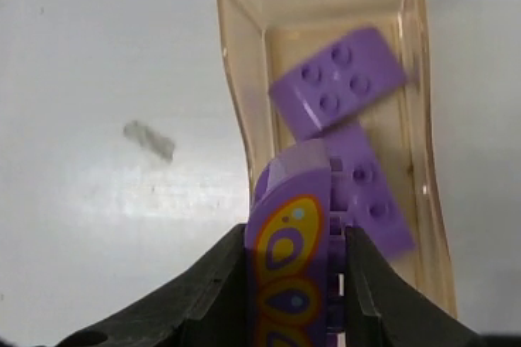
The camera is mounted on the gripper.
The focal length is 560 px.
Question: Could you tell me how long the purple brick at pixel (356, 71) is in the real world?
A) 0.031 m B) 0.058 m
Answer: B)

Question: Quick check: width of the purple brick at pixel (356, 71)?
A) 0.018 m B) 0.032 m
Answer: B)

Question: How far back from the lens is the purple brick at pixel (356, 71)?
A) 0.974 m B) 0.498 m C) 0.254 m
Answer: C)

